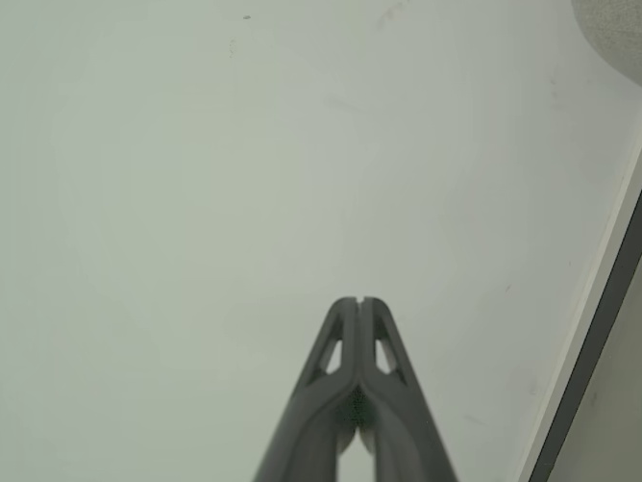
Depth estimate for point 244,115, please. (in mm)
Answer: 623 mm
At what distance from the camera does point 620,334 appear? (in mm)
Answer: 720 mm
Can you tell if point 504,194 is closer to the camera than point 166,404?
Answer: Yep
What depth does the camera see point 62,437 at? (in mm)
Answer: 849 mm
What's the depth to point 86,65? (in mm)
Answer: 602 mm
From this vantage point, how far off is point 325,276? (in mm)
Answer: 714 mm
